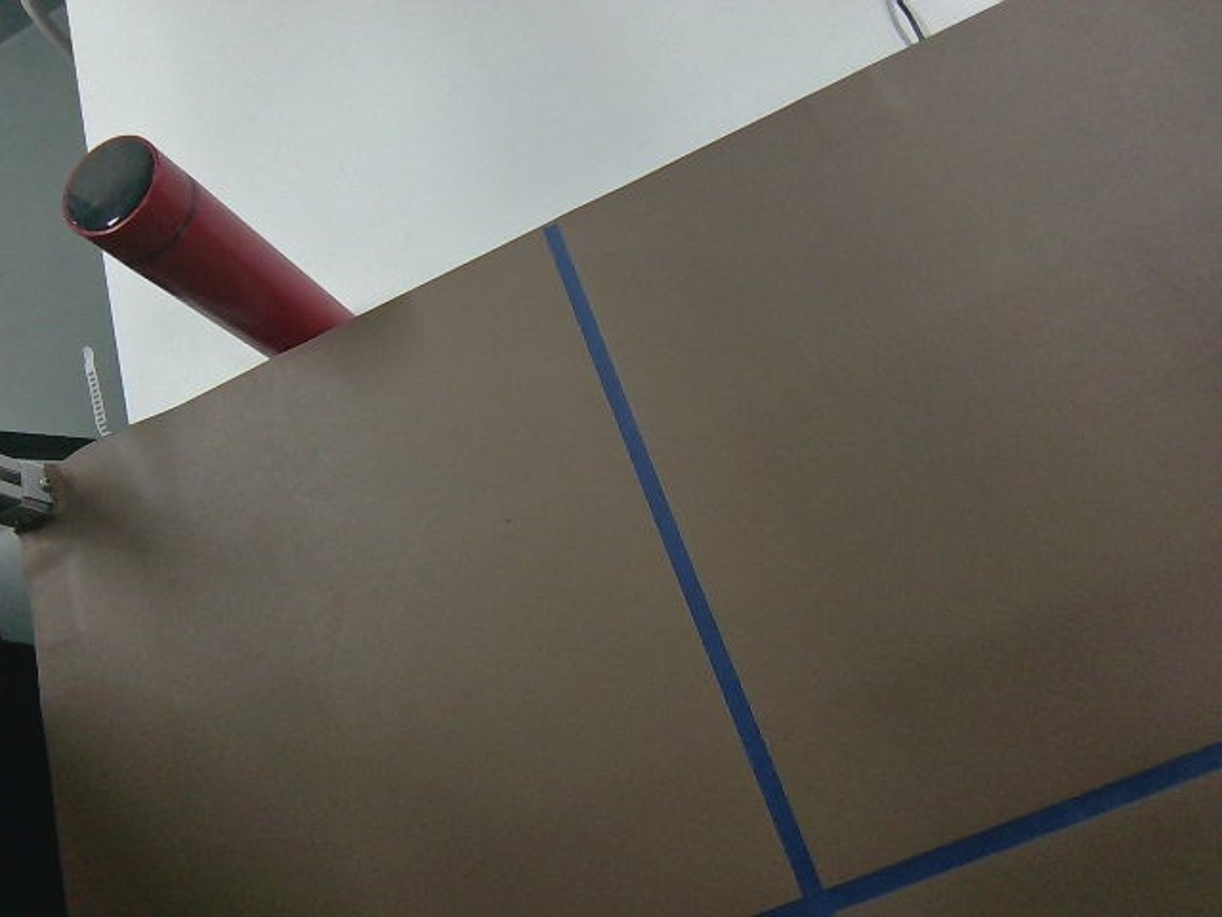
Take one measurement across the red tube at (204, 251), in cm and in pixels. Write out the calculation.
True size: about 6.1 cm
Edge pixels: (170, 292), (235, 215)
Size in pixels = sqrt((235 - 170)^2 + (292 - 215)^2) = 101 px
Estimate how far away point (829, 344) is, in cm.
48.0
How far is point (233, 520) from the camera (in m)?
0.548
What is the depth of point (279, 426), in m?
0.559
